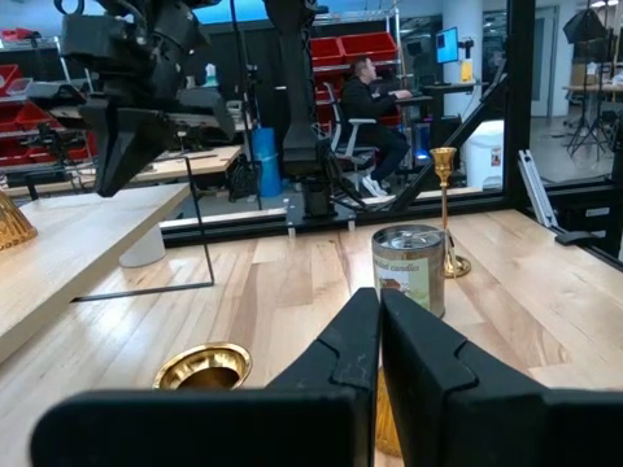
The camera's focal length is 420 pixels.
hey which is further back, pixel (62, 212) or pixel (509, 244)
pixel (509, 244)
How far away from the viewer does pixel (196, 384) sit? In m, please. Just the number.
0.354
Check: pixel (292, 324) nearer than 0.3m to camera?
No
